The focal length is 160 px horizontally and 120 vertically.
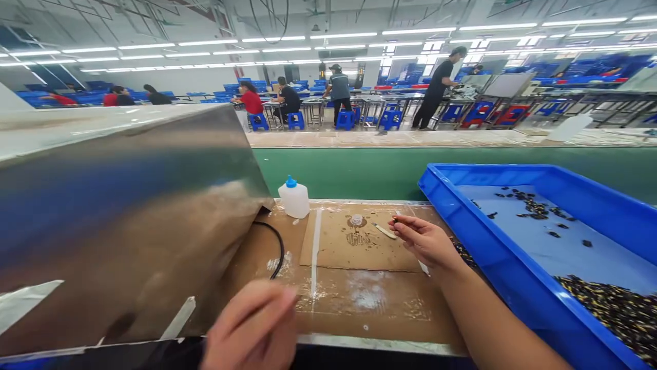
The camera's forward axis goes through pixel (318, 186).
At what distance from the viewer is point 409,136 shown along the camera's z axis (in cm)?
121.5

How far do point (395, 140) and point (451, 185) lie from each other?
807 mm

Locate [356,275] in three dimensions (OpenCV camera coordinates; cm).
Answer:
(8.6, 26.7, 36.4)

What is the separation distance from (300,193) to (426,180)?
46.0cm

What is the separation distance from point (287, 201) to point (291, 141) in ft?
2.87

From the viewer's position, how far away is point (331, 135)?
48.16 inches

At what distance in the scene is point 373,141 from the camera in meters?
1.11

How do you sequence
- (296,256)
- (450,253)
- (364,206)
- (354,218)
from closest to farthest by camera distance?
1. (450,253)
2. (296,256)
3. (354,218)
4. (364,206)

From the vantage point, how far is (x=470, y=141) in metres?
1.10

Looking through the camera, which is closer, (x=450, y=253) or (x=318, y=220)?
(x=450, y=253)

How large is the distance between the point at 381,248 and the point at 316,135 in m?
1.12

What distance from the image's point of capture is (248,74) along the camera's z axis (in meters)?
5.96

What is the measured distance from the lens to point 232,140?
329 mm

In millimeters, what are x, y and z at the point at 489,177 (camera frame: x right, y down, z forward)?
(632, -42, 591)

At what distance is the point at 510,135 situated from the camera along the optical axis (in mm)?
1233

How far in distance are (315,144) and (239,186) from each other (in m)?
0.81

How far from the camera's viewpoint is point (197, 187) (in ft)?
0.96

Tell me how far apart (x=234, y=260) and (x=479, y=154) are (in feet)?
4.22

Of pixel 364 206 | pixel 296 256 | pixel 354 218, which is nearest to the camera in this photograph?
pixel 296 256

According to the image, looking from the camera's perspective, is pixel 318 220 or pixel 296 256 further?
pixel 318 220

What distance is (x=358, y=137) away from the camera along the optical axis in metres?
1.19

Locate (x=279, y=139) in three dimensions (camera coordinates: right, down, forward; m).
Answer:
(-0.300, -0.473, 1.228)

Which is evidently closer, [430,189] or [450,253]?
[450,253]
